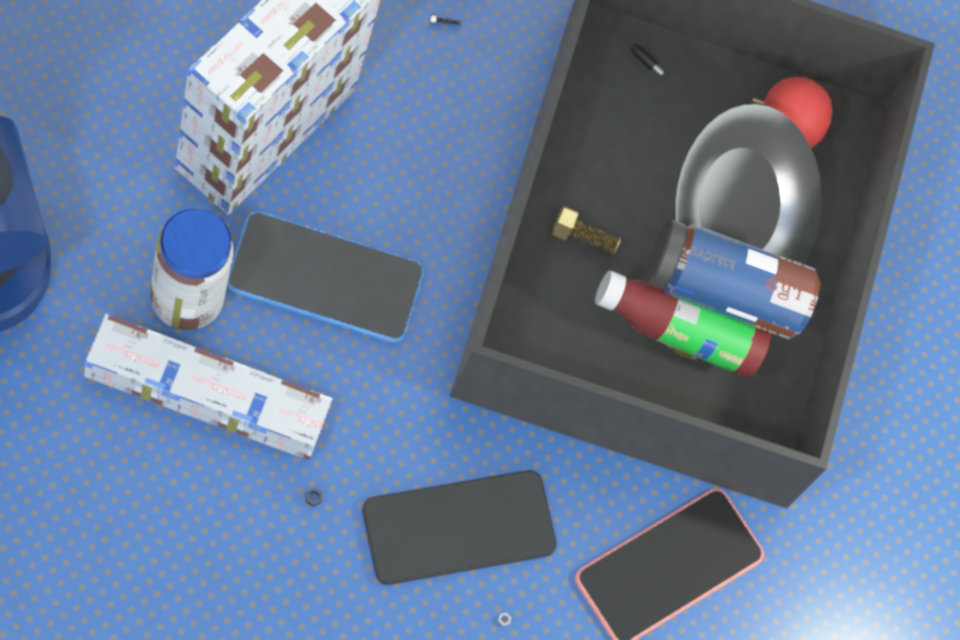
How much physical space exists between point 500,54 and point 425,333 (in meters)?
0.271

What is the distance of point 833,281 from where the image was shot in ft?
7.706

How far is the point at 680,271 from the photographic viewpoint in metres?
2.179

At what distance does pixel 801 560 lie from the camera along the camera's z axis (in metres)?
2.263

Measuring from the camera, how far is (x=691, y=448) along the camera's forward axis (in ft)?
7.246

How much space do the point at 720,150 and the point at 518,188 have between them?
0.172m

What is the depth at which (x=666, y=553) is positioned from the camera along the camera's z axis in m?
2.237

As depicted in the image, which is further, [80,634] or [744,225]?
[744,225]

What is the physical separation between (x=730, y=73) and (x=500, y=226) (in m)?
0.260

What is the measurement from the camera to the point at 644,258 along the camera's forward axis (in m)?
2.328

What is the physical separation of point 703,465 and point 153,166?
527mm

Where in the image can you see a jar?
(733, 279)

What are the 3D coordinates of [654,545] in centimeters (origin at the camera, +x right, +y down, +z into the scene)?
(14.5, 18.7, 223.8)

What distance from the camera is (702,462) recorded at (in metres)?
2.231

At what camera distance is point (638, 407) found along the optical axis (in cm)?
215.8

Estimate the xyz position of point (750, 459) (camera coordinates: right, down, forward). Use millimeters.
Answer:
(219, 113, 2193)

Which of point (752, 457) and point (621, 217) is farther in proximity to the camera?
point (621, 217)
